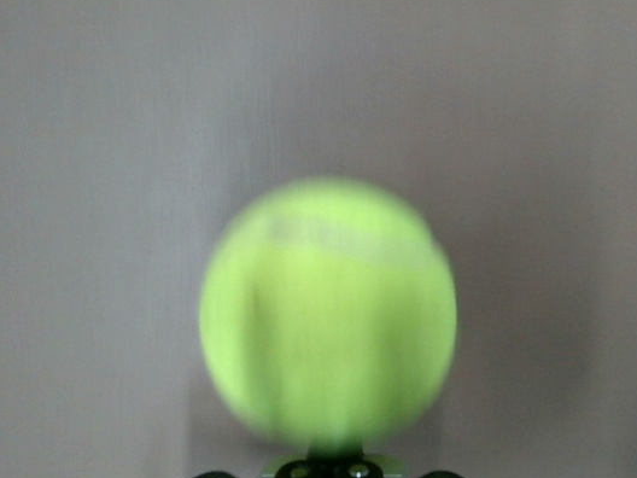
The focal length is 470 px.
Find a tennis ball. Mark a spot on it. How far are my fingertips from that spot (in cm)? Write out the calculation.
Where the fingertips would meet: at (339, 434), depth ~ 16.4 cm
Tennis ball: at (329, 307), depth ~ 12.3 cm
Forward = object depth - fingertip depth = 12.3 - 16.4 = -4.1 cm
Right of the fingertips ~ 0.0 cm
Down from the fingertips ~ -4.9 cm
Distance = sqrt(forward**2 + right**2 + down**2) = sqrt((-4.1)**2 + 0.0**2 + (-4.9)**2) = 6.4 cm
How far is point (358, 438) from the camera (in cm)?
12.8
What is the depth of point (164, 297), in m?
0.147
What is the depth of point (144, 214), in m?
0.145
